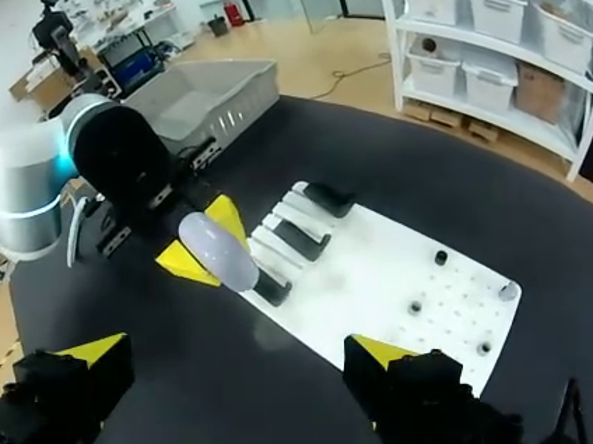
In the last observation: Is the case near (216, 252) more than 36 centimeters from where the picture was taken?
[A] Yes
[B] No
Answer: B
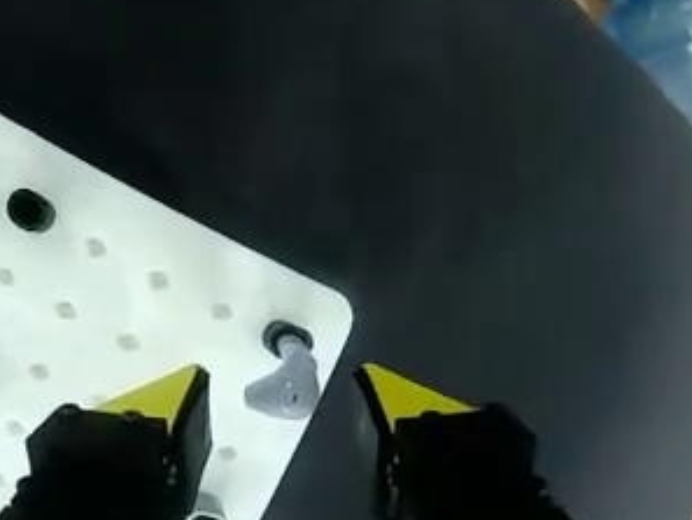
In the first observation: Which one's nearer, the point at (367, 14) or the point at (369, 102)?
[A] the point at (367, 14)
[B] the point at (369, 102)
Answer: B
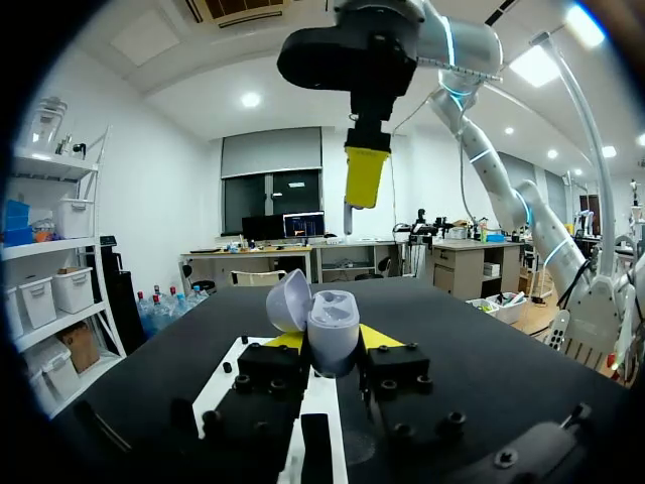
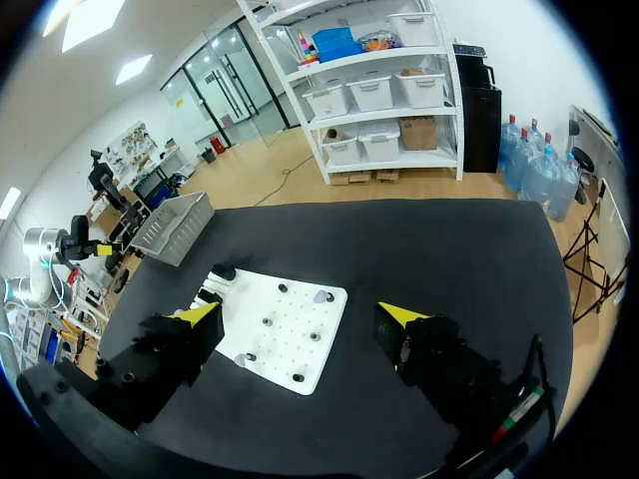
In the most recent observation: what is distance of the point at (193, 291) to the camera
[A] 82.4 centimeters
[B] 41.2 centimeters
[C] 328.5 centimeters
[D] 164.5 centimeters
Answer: B
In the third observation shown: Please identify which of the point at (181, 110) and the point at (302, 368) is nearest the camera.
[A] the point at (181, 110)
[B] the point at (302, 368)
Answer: B
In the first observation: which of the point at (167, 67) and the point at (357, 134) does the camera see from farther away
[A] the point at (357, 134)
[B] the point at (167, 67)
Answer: B
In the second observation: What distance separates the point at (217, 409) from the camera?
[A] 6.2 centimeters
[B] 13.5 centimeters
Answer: B
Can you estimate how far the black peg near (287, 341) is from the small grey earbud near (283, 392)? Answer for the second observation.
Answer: 2.0 centimeters
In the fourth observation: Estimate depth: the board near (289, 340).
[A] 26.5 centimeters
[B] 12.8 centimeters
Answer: A
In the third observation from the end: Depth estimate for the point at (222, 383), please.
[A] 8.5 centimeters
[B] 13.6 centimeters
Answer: B
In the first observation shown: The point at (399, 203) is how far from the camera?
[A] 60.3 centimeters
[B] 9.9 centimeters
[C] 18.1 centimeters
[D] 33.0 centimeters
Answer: D
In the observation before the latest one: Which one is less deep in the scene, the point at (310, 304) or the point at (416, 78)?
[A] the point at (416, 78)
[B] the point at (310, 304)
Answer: B
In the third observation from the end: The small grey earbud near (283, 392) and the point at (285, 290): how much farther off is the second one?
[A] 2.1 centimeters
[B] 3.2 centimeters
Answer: B
